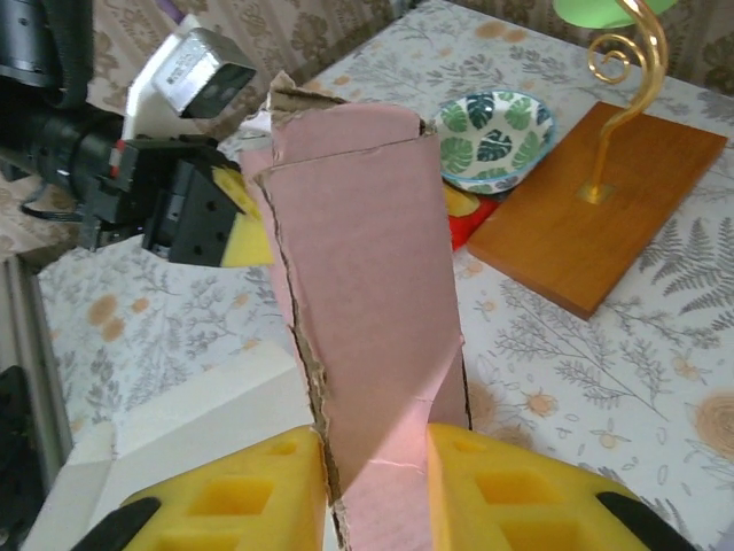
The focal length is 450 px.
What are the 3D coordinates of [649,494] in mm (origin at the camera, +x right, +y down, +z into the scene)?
(178, 139, 282)

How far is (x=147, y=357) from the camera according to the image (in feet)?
1.521

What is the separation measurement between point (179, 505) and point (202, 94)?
8.81 inches

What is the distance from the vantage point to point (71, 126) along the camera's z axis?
0.255 meters

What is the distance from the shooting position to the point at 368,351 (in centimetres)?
8.4

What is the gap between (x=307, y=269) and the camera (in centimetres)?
7.8

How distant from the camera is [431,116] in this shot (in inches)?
21.15

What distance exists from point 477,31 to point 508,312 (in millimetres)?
432

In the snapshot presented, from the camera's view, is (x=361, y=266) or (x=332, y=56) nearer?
(x=361, y=266)

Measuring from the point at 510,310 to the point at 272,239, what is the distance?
1.077 ft

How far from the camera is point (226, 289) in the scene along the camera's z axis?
483mm

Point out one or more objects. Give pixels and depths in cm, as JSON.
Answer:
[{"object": "leaf-pattern bowl", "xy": [496, 130], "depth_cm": 46.3}]

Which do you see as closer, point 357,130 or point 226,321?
point 357,130

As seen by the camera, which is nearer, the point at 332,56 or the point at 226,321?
the point at 226,321

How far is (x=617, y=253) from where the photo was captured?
0.356 metres

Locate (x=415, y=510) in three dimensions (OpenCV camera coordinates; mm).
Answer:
(9, 49, 93)

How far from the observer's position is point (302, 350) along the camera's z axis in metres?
0.082

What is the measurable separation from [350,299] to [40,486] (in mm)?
479
